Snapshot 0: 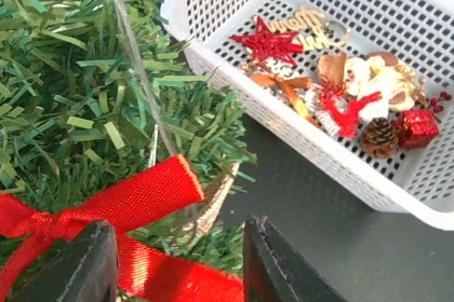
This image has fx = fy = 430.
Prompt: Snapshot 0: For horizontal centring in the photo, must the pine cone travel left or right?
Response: left

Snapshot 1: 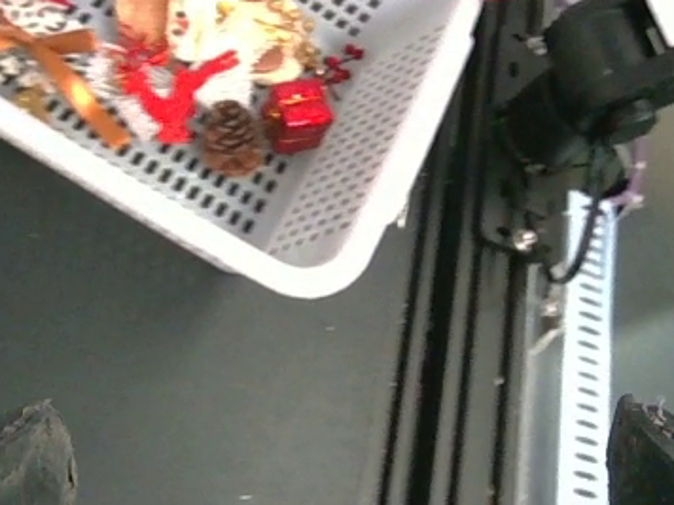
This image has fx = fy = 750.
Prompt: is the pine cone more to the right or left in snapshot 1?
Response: left

